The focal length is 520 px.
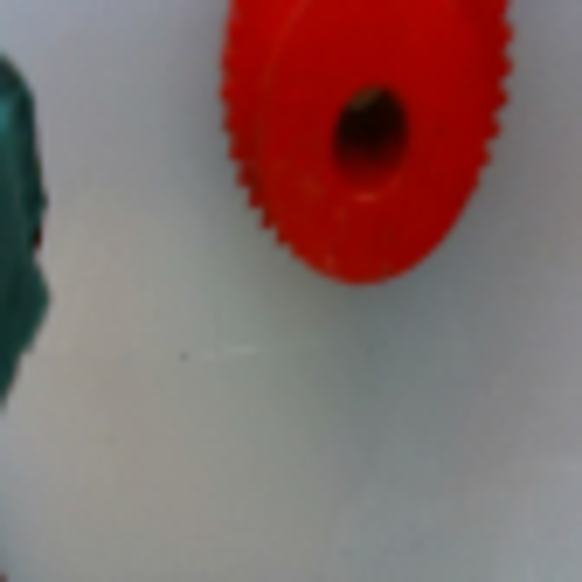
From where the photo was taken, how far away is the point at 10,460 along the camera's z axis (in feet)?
1.239

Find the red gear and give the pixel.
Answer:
(363, 142)
